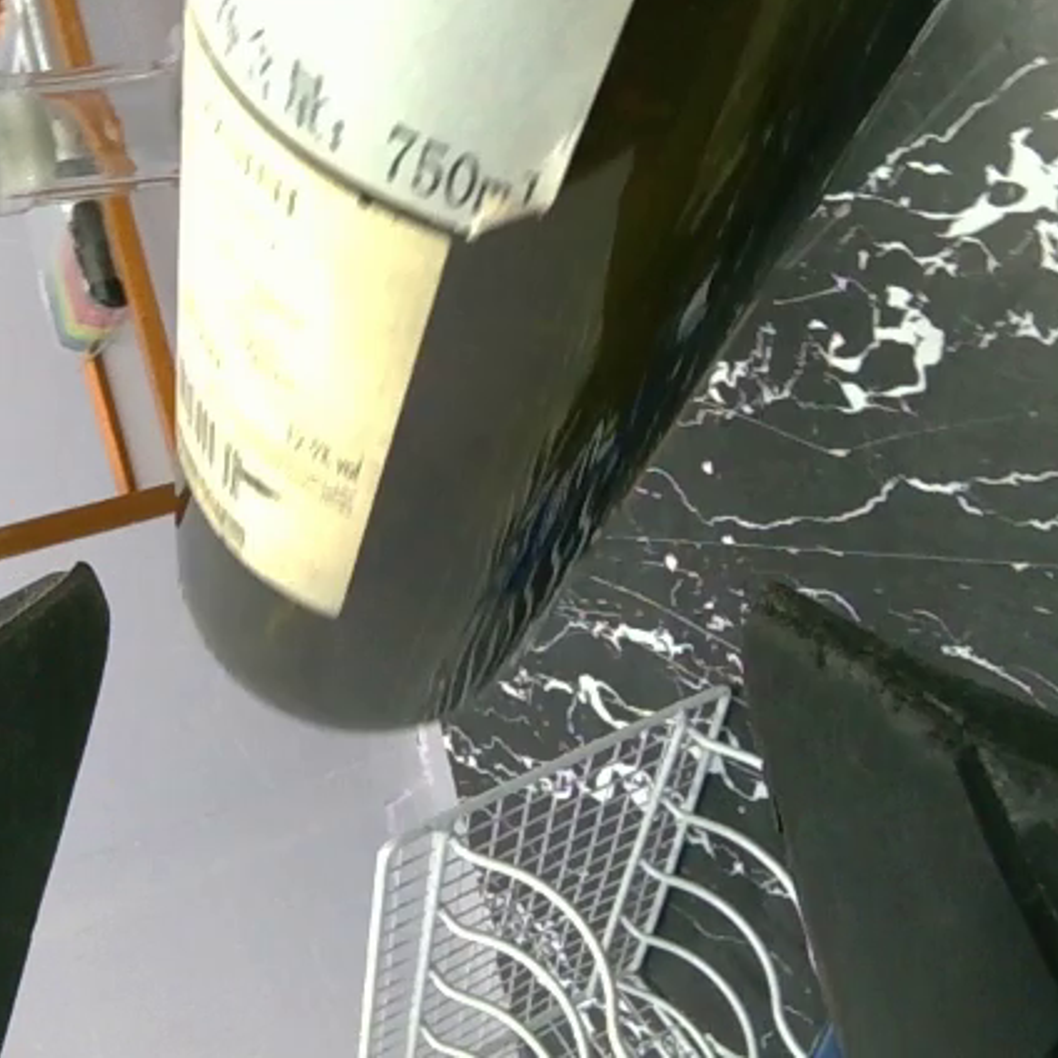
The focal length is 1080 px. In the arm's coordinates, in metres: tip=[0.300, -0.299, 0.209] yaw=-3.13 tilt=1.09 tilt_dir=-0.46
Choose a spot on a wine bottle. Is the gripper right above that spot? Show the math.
Wine bottle: pixel (537, 66)
Spot straight below the gripper: (417, 598)
Error right in the image ≈ 0.037 m
Error up in the image ≈ 0.074 m
Image right, in the arm's axes = (cos(yaw), sin(yaw)) = (cos(-3.13), sin(-3.13)) = (-1.000, -0.012)
Image up, in the arm's axes = (-sin(yaw), cos(yaw)) = (0.012, -1.000)
Move = error right · image right + error up · image up = 0.037 · (-1.000, -0.012) + 0.074 · (0.012, -1.000) = (-0.036, -0.074) m
Target = tip + move = (0.300, -0.299) + (-0.036, -0.074) = (0.264, -0.373) m
Length of the move = √((-0.036)² + (-0.074)²) = 0.082 m
Lined up (within 0.02 m)? 0.082 ≥ 0.02, so no
